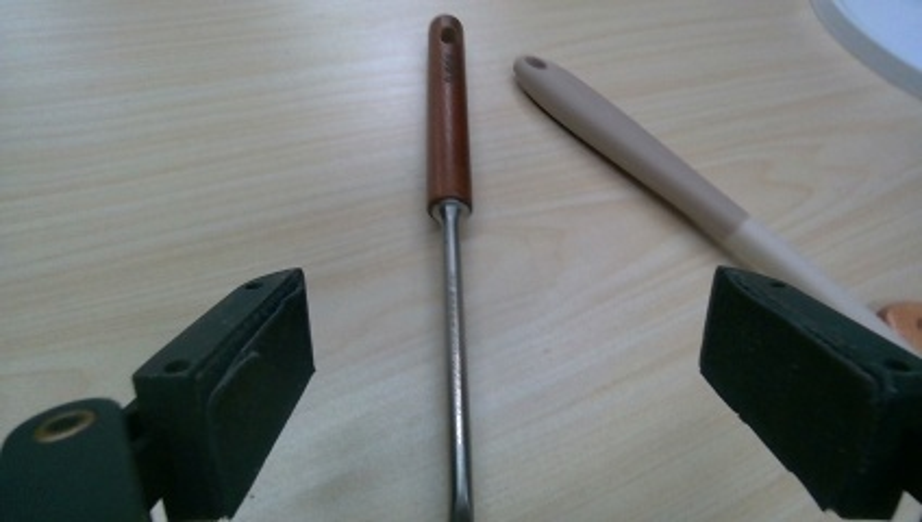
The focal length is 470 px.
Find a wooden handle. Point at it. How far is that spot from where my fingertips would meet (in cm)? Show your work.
Where the fingertips would meet: at (501, 292), depth ≈ 11.4 cm
Wooden handle: at (449, 157), depth ≈ 18.3 cm
Forward = object depth - fingertip depth = 18.3 - 11.4 = 6.9 cm
Right of the fingertips ≈ -1.4 cm
Down from the fingertips ≈ -4.8 cm
Total distance = √(forward² + right² + down²) = √(6.9² + (-1.4)² + (-4.8)²) = 8.5 cm
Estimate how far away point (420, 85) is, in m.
0.232
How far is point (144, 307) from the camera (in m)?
0.156
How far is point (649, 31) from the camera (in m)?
0.283
